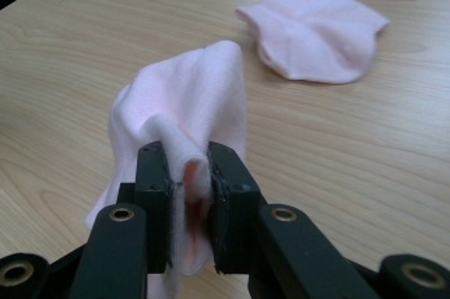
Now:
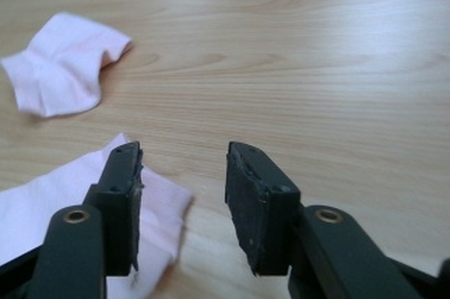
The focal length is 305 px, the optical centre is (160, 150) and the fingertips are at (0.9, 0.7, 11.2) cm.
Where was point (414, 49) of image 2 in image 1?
out of view
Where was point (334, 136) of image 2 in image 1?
out of view
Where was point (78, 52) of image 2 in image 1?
[334, 20]
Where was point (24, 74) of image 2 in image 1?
[275, 28]
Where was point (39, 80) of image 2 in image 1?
[292, 38]
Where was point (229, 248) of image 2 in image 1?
out of view
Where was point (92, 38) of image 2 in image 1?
[345, 10]
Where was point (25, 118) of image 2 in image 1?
[257, 74]
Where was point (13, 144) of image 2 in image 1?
[248, 98]
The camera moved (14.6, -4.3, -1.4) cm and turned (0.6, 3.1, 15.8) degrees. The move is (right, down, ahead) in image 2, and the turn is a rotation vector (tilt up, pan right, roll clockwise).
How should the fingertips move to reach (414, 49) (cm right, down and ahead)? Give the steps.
In image 1: out of view, so can't triangulate
Estimated depth ≈ 16.7 cm
Right of the camera ≈ 14.1 cm
Down from the camera ≈ -5.6 cm
From the fingertips = (right, down, depth) - fingertips = (14.1, -5.6, 16.7) - (0.9, 0.7, 11.2) = (13.2, -6.3, 5.5) cm
Between the fingers? no
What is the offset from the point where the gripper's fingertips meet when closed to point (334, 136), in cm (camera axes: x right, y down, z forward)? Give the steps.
In image 1: out of view, so can't triangulate
Estimated depth ≈ 15.2 cm
Right of the camera = (x - centre x) × depth / focal length = (334 - 160) × 15.2 / 305 = 8.7 cm
Down from the camera = (y - centre y) × depth / focal length = (136 - 150) × 15.2 / 305 = -0.7 cm
From the fingertips = (right, down, depth) - fingertips = (8.7, -0.7, 15.2) - (0.9, 0.7, 11.2) = (7.8, -1.4, 4.0) cm
Between the fingers? no
